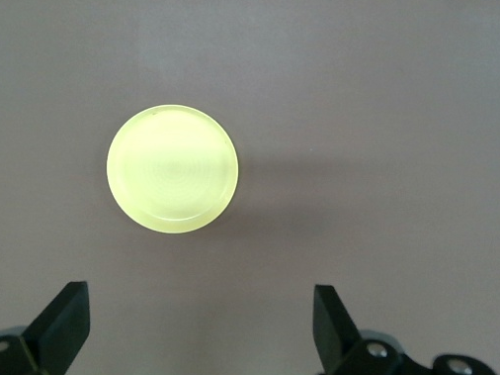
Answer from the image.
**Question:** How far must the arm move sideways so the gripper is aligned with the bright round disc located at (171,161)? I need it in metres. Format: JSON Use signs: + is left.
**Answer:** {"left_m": 0.070}

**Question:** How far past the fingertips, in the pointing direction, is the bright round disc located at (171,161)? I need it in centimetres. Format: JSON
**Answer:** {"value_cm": 39.4}

